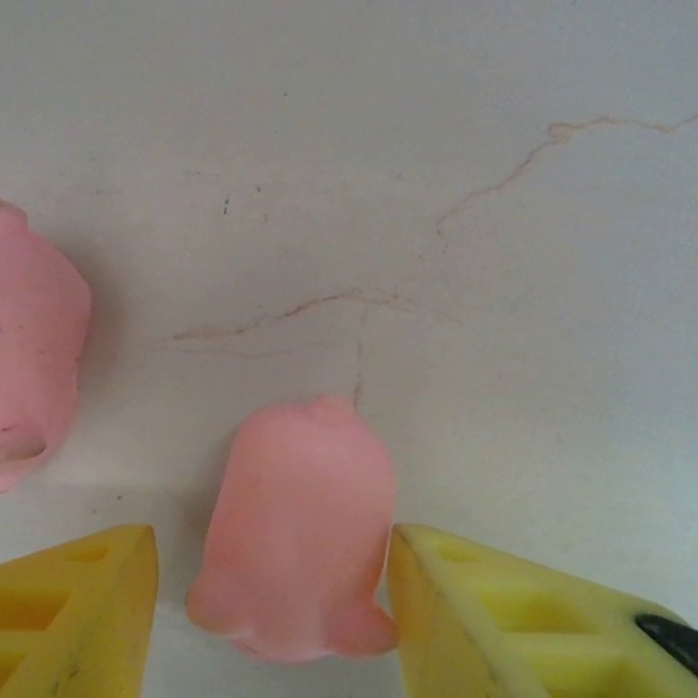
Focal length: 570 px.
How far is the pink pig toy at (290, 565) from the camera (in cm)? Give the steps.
Physical size ~ 4.1 cm
Opposite edges: (290, 404), (290, 662)
Size in pixels = 662 - 404 = 258 px
Depth = focal length * physical size / size in pixels = 570 * 4.1 / 258 = 9.1 cm
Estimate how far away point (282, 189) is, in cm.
10.7
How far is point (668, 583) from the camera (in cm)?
11.4
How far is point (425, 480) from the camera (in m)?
0.111
